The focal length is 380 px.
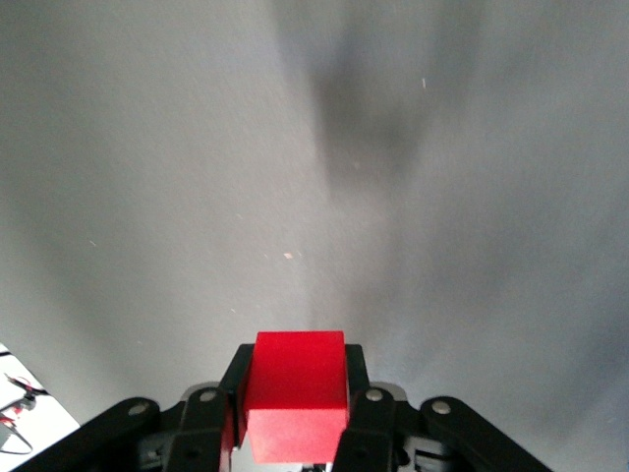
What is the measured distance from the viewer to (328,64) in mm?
173

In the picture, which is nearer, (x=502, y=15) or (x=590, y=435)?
(x=502, y=15)

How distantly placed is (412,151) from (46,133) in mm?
202

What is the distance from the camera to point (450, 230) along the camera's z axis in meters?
0.220

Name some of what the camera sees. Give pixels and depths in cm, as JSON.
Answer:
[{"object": "red cube", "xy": [295, 393], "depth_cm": 13.1}]

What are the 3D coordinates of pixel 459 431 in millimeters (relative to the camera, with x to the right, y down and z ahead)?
(37, 50, 97)

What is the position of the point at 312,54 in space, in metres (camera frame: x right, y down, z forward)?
(-0.002, -0.083, 0.172)

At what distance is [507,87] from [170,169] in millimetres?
179

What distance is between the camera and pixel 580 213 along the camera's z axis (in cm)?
20.4

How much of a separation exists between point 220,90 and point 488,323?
22.5 centimetres

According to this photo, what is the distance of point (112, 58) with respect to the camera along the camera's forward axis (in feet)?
0.599

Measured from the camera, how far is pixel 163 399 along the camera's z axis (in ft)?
1.252

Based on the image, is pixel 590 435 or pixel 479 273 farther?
pixel 590 435

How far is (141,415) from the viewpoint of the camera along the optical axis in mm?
106

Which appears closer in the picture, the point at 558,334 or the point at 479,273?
the point at 479,273

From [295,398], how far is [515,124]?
0.157 metres

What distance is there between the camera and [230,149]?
8.08 inches

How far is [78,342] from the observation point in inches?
13.27
